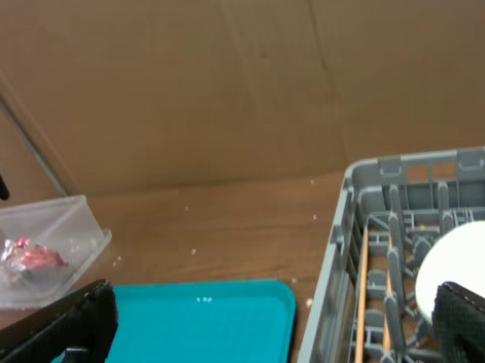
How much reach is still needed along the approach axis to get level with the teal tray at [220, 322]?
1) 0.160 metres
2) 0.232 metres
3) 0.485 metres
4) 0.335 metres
2
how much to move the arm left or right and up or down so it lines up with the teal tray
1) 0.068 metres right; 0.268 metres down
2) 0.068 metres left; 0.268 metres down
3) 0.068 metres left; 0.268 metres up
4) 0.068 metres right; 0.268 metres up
2
